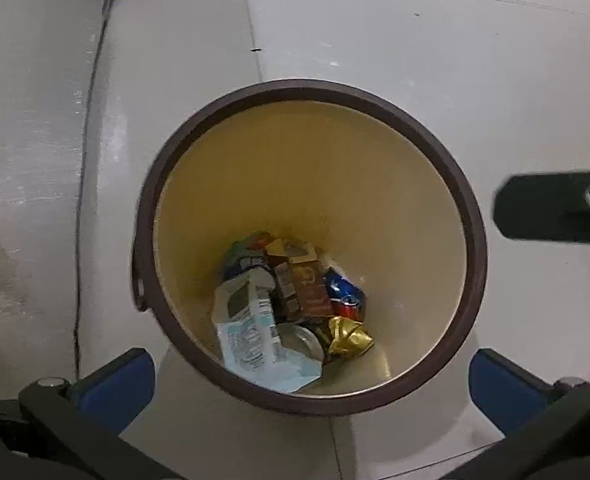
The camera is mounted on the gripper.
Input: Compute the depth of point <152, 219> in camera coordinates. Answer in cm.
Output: Around 30.5 centimetres.
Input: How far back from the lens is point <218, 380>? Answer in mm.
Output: Around 276 millimetres.
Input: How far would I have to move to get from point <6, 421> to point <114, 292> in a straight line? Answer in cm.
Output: Around 49.1 centimetres.
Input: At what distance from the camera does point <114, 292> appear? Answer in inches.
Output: Around 21.4 inches.
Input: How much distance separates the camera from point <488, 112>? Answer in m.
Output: Around 0.740 metres.
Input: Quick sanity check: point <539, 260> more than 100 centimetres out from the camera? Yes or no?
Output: No.
